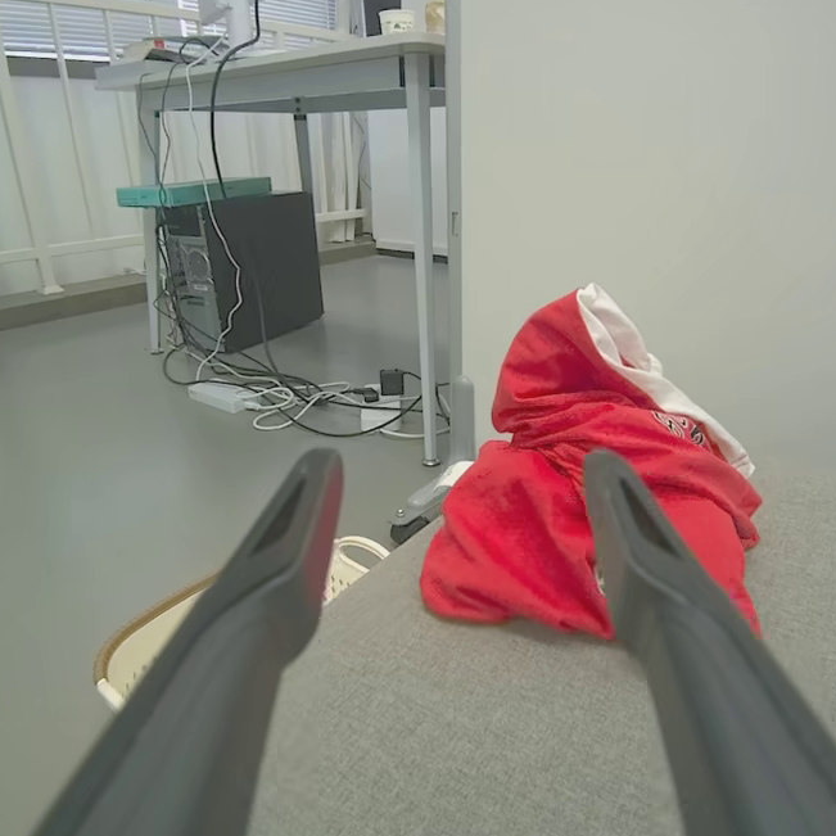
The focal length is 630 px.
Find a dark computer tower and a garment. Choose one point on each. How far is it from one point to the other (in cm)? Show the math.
Dark computer tower: at (269, 224), depth: about 193.7 cm
Garment: at (588, 397), depth: about 35.7 cm
Offset in the image plane: about 94.2 cm
Depth offset = 193.7 - 35.7 = 158.0 cm
Distance = sqrt(offset in the image plane^2 + depth offset^2) = sqrt(94.2^2 + 158.0^2) = 184.0 cm
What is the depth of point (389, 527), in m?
1.078
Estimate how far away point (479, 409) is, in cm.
107.3
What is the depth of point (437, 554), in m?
0.361
